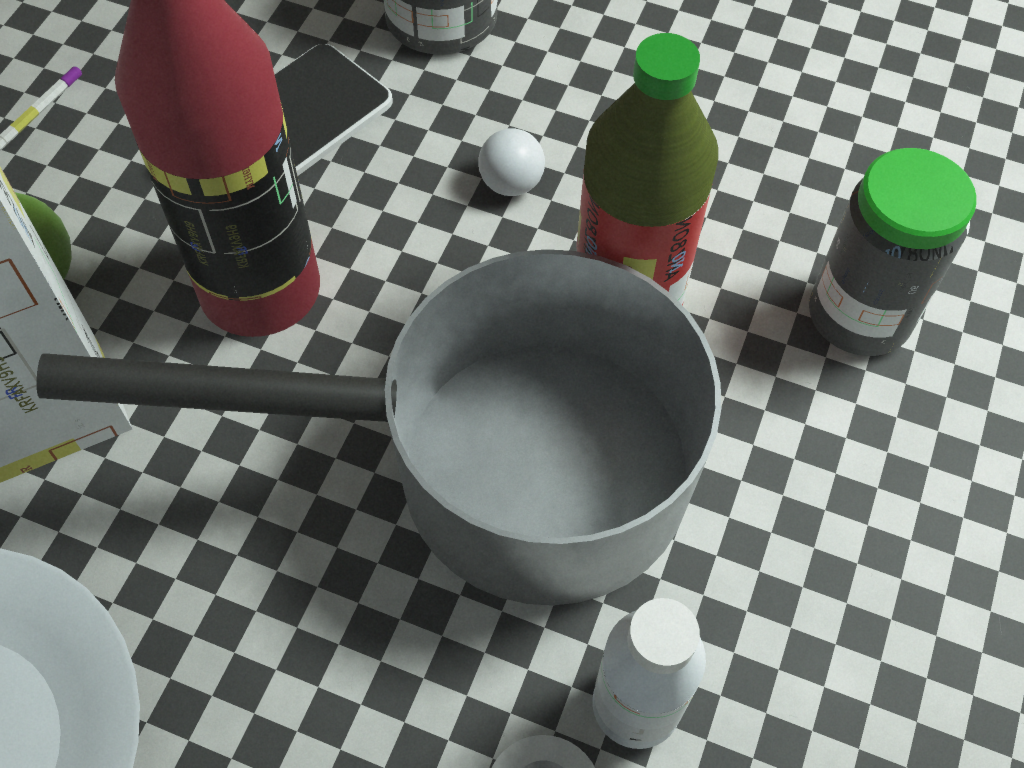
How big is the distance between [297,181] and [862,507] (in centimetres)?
36.6

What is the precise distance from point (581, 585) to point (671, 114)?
0.242 metres

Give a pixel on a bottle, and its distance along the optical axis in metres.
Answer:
(648, 673), 0.528 metres

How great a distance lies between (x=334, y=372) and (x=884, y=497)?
1.076ft

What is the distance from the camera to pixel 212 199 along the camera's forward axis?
61.5 centimetres

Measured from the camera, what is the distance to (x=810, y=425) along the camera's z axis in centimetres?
70.6

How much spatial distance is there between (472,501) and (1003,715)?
301mm

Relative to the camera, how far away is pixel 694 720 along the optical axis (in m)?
0.621

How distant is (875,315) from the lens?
68.5 cm

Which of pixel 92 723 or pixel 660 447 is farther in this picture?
pixel 660 447

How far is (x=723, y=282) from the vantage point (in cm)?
75.5

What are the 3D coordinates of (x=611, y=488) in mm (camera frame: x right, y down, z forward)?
(56, 59, 680)

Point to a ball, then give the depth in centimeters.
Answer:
(511, 162), 75.2 centimeters

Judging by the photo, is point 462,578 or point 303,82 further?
point 303,82

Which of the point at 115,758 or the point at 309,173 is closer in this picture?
the point at 115,758

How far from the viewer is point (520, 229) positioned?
0.774 meters

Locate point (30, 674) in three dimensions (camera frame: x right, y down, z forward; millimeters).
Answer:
(-250, 151, 625)

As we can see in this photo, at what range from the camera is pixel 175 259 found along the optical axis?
75.9 cm

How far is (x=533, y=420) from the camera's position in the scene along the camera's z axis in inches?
27.60
